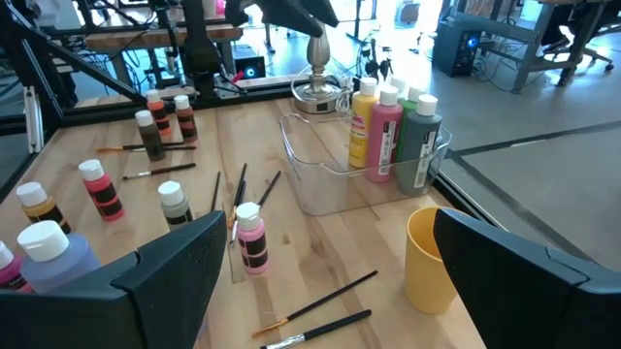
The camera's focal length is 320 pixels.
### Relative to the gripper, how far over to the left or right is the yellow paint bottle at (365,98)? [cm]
8.2 centimeters to the right.

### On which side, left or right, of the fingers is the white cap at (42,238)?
Left.

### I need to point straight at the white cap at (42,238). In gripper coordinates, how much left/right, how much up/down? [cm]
22.2 centimeters to the left, 8.0 centimeters down.

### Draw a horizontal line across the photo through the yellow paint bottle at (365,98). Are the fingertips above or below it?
Below.

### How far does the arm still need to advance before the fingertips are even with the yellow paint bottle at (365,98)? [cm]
43.8 centimeters.

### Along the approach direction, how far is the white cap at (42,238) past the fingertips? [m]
0.116 meters.

